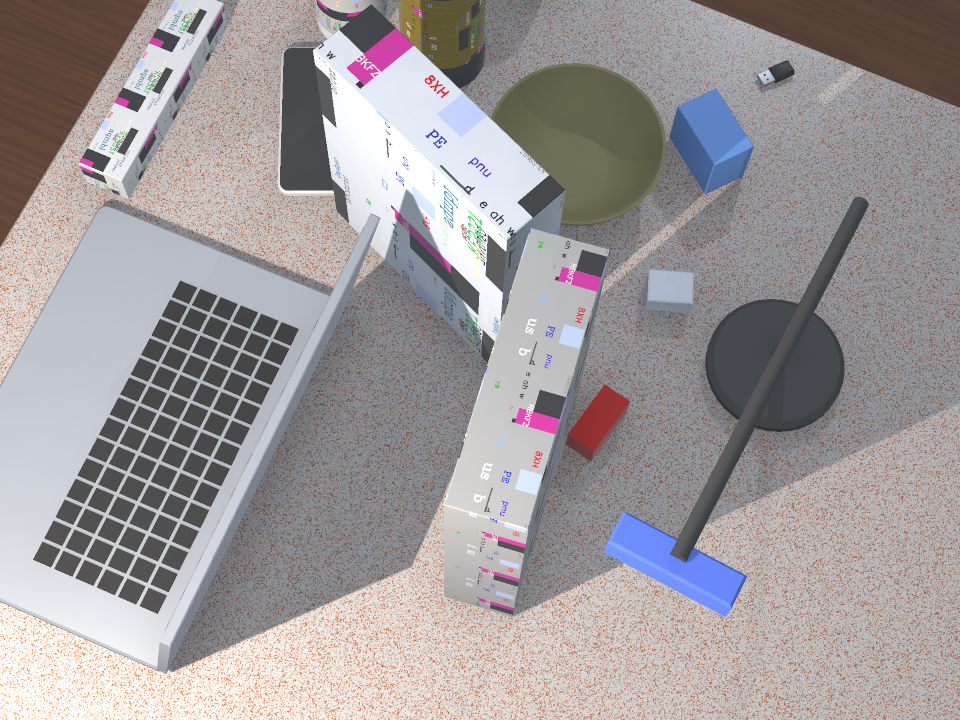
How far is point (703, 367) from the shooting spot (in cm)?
142.8

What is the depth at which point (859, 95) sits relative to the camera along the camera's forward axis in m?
1.52

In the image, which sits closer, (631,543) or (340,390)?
(631,543)

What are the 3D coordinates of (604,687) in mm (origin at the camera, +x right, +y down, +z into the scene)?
(99, 259, 1335)

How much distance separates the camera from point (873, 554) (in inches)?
54.14

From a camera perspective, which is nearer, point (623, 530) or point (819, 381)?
point (623, 530)

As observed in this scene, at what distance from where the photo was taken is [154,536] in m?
1.36

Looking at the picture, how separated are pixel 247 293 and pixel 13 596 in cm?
31.3

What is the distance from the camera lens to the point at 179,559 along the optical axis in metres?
1.35

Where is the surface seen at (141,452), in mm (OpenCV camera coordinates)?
(-277, 76, 1380)

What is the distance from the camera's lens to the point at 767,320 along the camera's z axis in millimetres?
1424

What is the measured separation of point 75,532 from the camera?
1.36m

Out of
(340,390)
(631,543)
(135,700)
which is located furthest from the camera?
(340,390)

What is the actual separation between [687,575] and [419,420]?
377mm

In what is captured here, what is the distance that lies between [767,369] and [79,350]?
1.927ft

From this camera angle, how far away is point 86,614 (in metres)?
1.33

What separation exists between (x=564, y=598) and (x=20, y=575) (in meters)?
0.43
